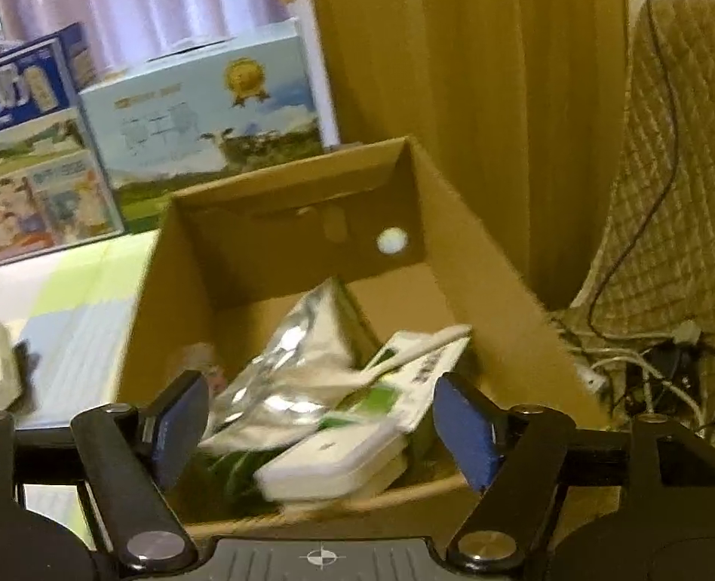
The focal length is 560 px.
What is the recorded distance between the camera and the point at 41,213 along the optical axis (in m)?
0.655

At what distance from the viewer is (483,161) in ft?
2.850

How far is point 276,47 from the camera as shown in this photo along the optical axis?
0.585 m

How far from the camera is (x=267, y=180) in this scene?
46.2 centimetres

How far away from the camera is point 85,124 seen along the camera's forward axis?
60.1 centimetres

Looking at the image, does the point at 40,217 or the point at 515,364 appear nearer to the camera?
the point at 515,364

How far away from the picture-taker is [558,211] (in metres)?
0.950

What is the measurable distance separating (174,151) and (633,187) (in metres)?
0.655

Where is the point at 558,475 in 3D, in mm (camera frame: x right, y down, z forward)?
(29, 27, 76)

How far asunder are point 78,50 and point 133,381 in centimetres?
50.7

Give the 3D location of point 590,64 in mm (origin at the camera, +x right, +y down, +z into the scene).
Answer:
(383, -355, 806)

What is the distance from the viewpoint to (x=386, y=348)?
1.300ft

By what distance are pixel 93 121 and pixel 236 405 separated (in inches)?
17.58

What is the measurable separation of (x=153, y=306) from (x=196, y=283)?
0.121 meters

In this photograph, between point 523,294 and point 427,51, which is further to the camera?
point 427,51

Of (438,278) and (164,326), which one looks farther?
(438,278)

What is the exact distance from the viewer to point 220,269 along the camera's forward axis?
0.504m

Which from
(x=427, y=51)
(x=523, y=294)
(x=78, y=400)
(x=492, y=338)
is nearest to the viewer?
(x=523, y=294)

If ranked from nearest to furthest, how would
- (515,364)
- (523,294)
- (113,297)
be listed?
(523,294) < (515,364) < (113,297)

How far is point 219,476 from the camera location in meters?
0.299

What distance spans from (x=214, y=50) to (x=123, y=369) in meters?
0.456

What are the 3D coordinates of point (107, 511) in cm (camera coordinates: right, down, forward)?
(-3.1, 2.9, 6.3)

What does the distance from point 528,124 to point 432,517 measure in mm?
770
